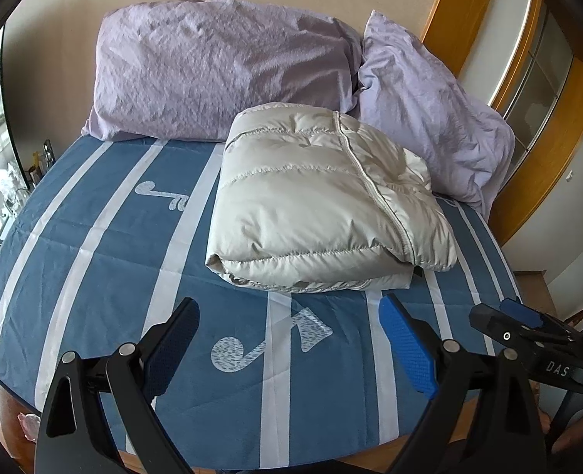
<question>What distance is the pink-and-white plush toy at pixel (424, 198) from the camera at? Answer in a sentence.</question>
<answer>I can't find the pink-and-white plush toy in this picture.</answer>
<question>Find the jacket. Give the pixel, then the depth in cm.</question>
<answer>(322, 210), 20.7 cm</answer>
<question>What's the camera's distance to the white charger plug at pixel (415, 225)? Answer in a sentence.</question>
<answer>I don't see a white charger plug.</answer>
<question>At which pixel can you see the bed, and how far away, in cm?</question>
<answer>(98, 275), 21.3 cm</answer>
